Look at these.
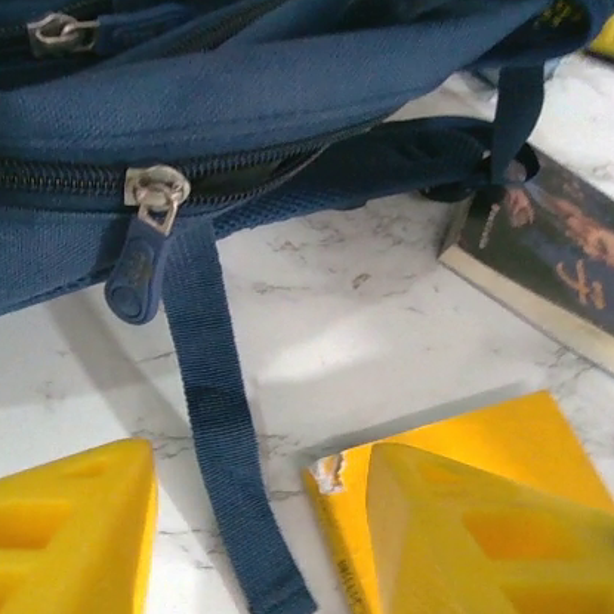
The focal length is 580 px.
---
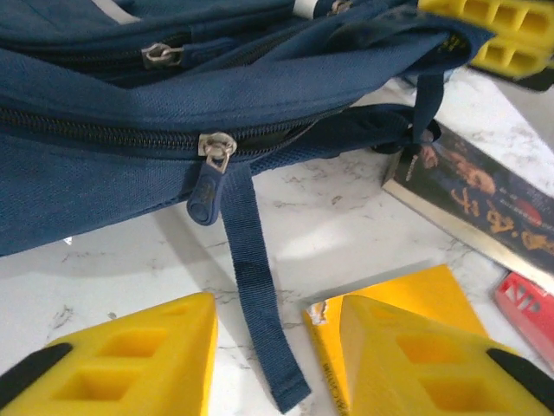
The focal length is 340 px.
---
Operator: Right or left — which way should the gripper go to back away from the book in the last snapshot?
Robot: left
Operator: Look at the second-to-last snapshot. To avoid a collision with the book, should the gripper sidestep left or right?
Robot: left
